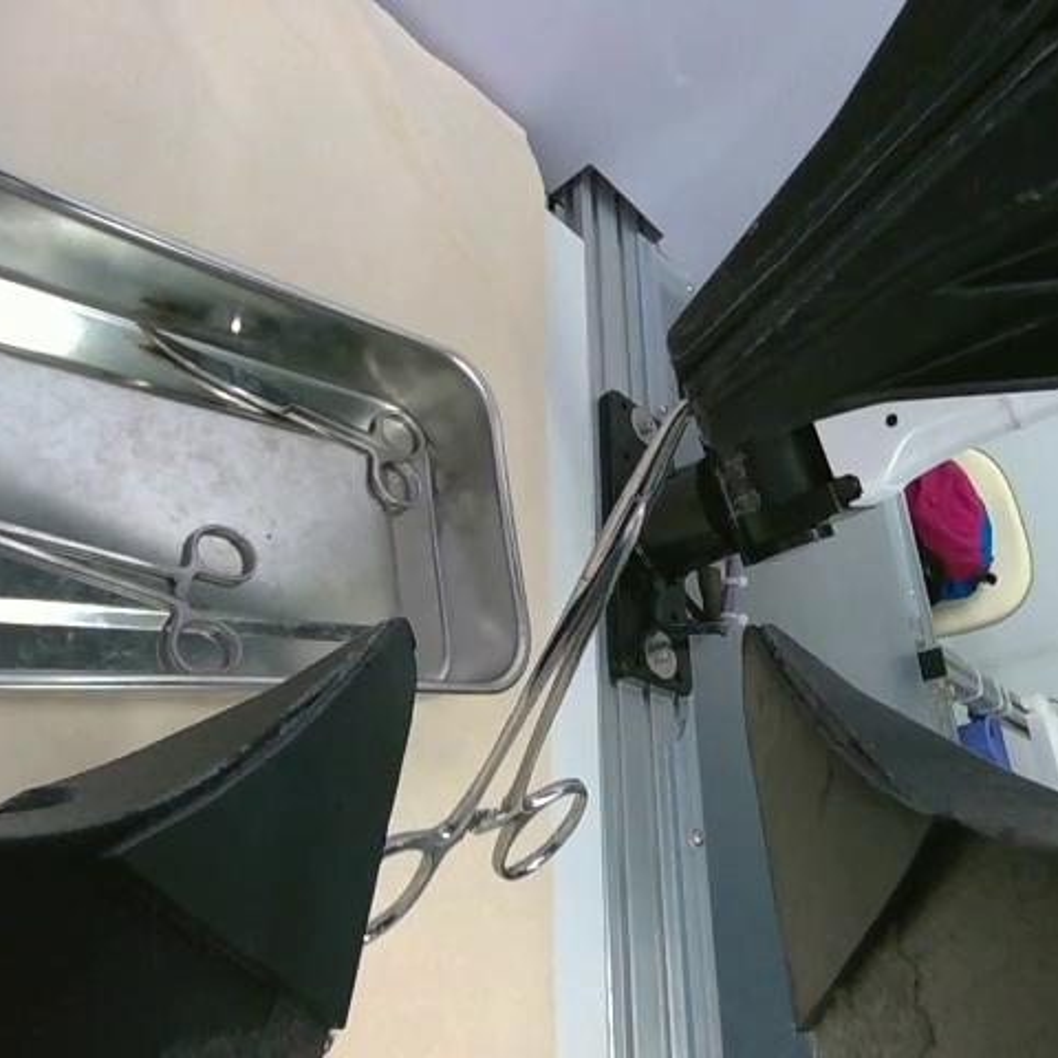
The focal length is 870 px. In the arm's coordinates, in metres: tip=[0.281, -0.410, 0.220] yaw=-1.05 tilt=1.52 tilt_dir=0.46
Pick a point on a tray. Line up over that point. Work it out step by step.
Tray: pixel (49, 424)
Spot straight below the gripper: (101, 838)
Gap right in the image ~ -0.061 m
Gap up in the image ~ 0.121 m
Image right, in the arm's axes = (cos(yaw), sin(yaw)) = (cos(-1.05), sin(-1.05)) = (0.498, -0.867)
Image up, in the arm's axes = (-sin(yaw), cos(yaw)) = (0.867, 0.498)
Move = gap right * image right + gap up * image up = -0.061 * (0.498, -0.867) + 0.121 * (0.867, 0.498) = (0.075, 0.113) m
New position = tip + move = (0.281, -0.410) + (0.075, 0.113) = (0.356, -0.297) m
Length of the move = sqrt(0.075**2 + 0.113**2) = 0.136 m
Lined up before moving (within 0.02 m)? 0.136 >= 0.02, so no
